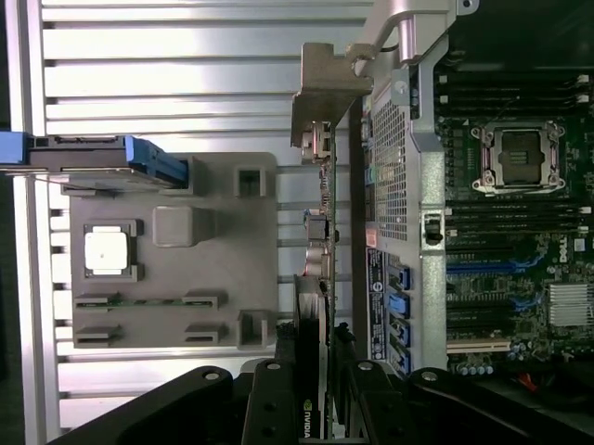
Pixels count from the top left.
Find which of the gpu at column 321, row 277 and point column 482, row 70 lies farther from the camera. Reply in plain English.
Answer: Point column 482, row 70 is further away.
Between point column 590, row 178 and point column 116, row 418, which is nearer the lens? Reply in plain English.
Answer: Point column 116, row 418, I think.
In this picture, how far from the camera is point column 341, row 205 (centimetres)? Reply in plain English.
Answer: Looks like 40.1 cm.
Is the distance from the camera to point column 535, row 204 greater than the distance to point column 328, row 326? Answer yes or no.
Answer: yes
Does the gap between the lens and point column 412, row 312 exceed 61 cm? Answer yes or no.
Answer: no
